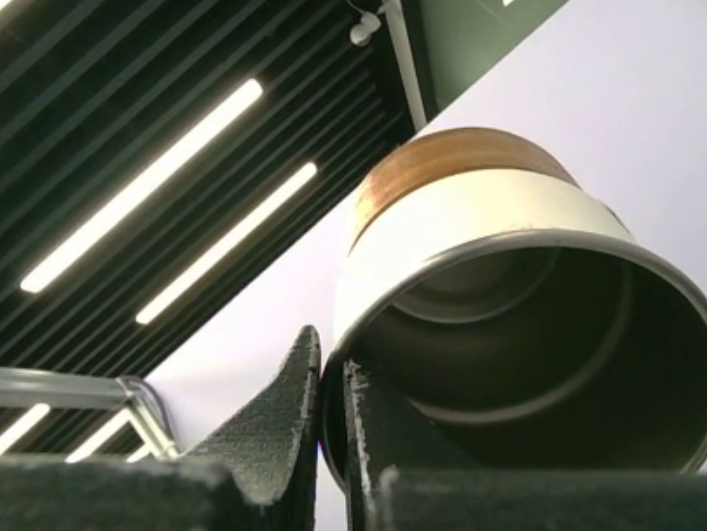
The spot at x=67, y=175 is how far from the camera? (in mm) 2171 mm
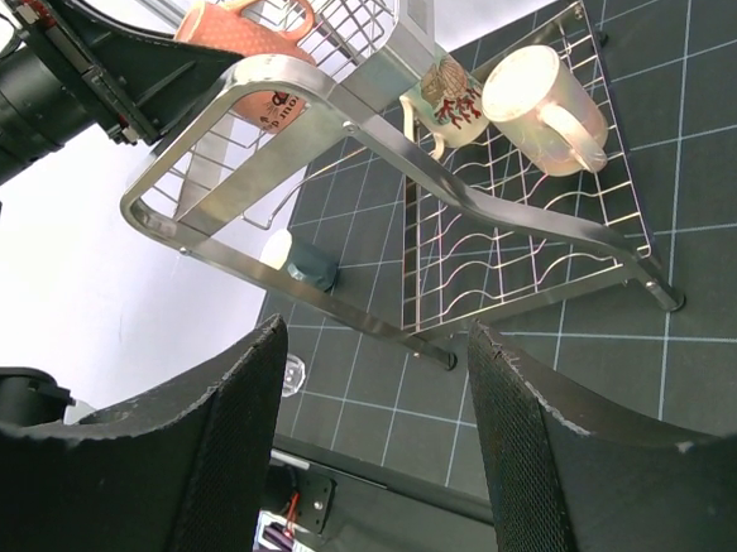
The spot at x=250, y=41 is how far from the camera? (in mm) 351 mm
